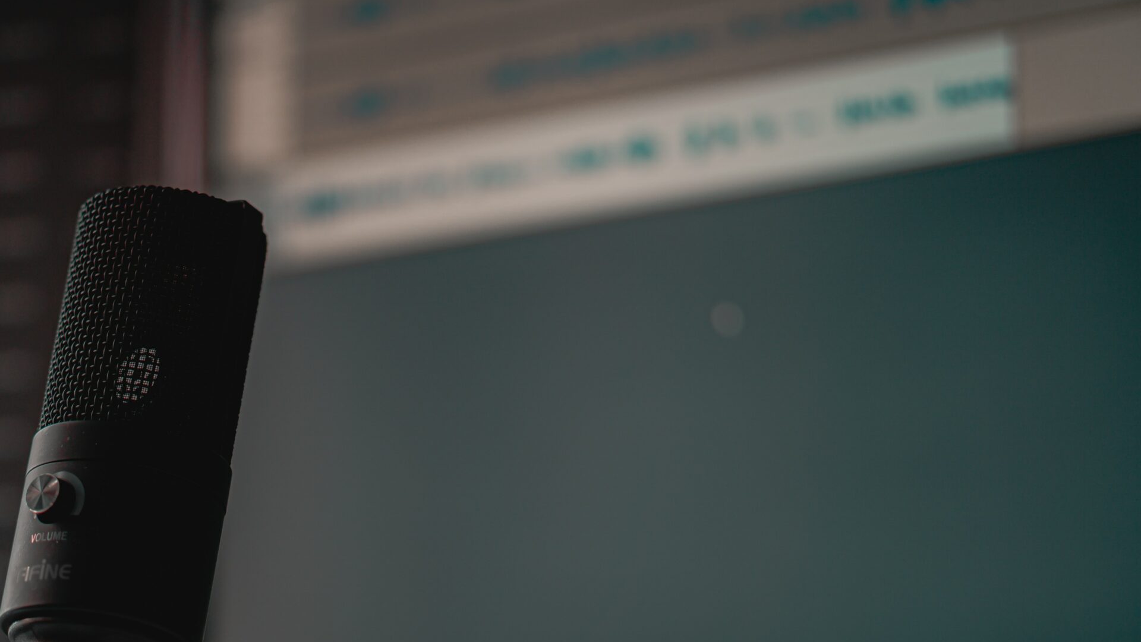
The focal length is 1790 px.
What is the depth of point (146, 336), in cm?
50.9
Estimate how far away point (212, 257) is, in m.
0.522
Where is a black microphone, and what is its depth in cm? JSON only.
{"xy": [133, 446], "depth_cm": 50.1}
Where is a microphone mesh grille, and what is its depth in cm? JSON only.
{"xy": [158, 317], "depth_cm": 51.0}
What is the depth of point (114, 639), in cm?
48.8
